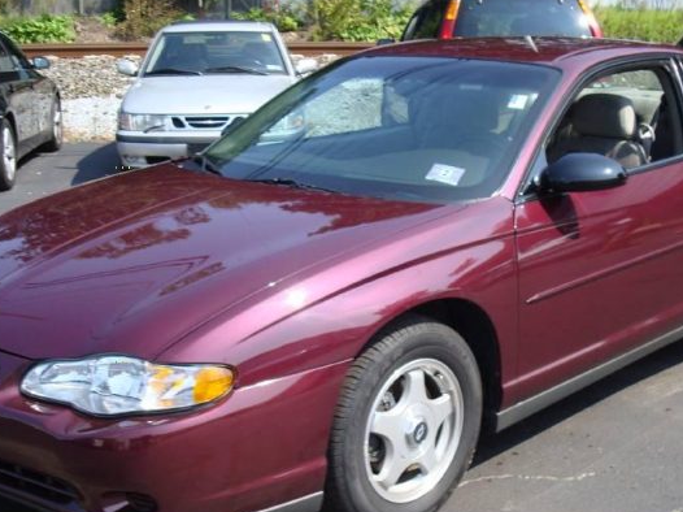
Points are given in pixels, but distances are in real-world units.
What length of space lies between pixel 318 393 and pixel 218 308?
0.38 m

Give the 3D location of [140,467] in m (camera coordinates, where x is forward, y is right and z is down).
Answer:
(3.05, -0.54, 0.57)

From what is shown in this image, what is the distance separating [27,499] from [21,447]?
0.62 ft

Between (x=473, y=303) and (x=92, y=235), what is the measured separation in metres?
1.34

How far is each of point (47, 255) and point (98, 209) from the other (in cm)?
50

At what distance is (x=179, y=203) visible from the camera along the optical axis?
4.21 meters

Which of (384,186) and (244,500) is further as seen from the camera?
(384,186)

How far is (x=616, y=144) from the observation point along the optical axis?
481 cm

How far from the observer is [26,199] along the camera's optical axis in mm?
9932

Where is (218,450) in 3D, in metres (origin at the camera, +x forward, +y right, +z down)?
(3.11, -0.34, 0.54)

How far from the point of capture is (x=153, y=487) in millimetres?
3072

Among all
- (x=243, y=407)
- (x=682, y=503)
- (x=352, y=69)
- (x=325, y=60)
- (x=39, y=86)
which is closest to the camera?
(x=243, y=407)

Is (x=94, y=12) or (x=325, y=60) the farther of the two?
(x=94, y=12)

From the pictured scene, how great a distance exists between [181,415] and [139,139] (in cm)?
724

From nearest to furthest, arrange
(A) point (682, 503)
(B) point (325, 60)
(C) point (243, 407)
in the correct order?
(C) point (243, 407)
(A) point (682, 503)
(B) point (325, 60)

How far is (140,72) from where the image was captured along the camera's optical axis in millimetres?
11357

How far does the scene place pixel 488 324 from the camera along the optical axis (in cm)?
387

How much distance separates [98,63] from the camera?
50.6ft

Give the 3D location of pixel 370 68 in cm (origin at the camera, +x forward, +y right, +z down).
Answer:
(501, 13, -83)

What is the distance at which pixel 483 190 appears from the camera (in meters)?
4.04

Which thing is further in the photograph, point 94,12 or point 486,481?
point 94,12

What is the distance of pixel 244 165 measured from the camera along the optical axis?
4.64 m

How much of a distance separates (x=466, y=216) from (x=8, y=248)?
1.60 meters
